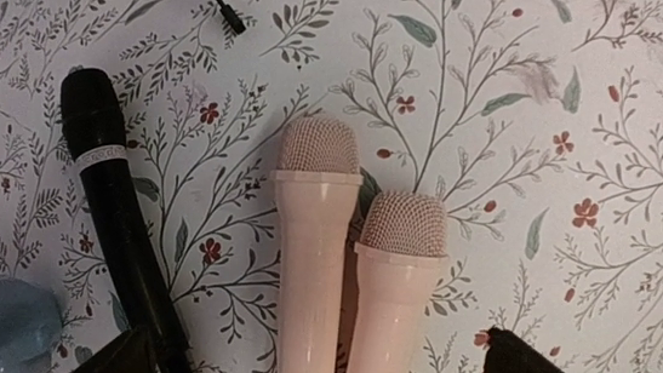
<question>If this photo were flipped vertically, top to bottom, would the black microphone located at column 93, row 121 be on the right or left side of the pink microphone located at column 316, row 178?</question>
<answer>left</answer>
<question>Seen from the camera, does reaching the black microphone located at column 93, row 121 from its right put the hand between the pink microphone located at column 316, row 178 and the black microphone located at column 93, row 121?</question>
<answer>yes</answer>
